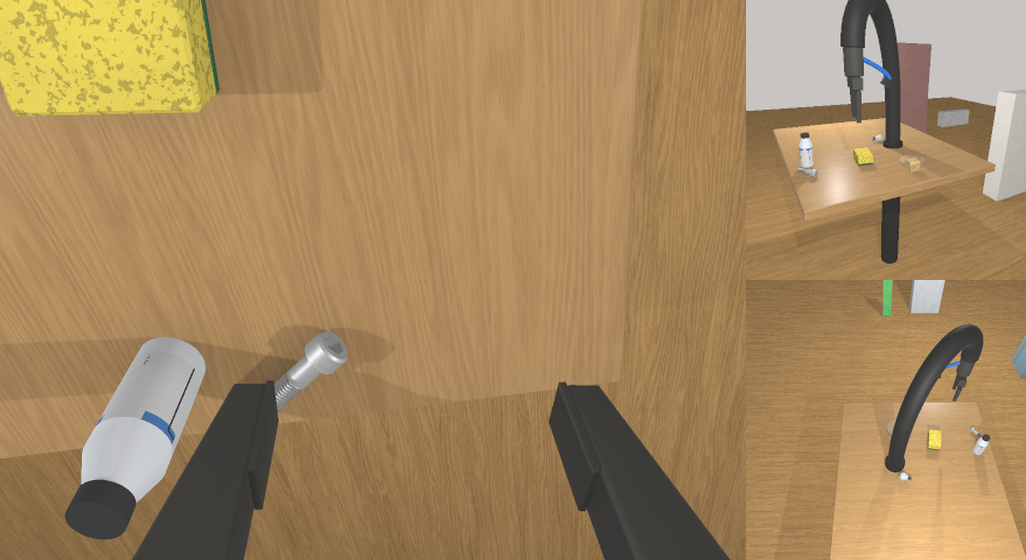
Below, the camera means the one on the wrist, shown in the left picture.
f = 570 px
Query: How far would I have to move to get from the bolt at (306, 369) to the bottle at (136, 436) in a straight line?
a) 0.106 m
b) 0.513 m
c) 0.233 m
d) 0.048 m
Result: a) 0.106 m
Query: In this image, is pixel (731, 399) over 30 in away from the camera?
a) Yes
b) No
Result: a) Yes
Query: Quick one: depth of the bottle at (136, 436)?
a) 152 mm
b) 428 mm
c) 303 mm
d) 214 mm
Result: c) 303 mm
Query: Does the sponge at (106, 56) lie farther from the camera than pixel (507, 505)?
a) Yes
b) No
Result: b) No
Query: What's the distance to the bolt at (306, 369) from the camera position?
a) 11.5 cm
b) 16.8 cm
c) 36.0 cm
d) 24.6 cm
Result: c) 36.0 cm
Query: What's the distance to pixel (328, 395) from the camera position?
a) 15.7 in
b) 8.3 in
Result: a) 15.7 in
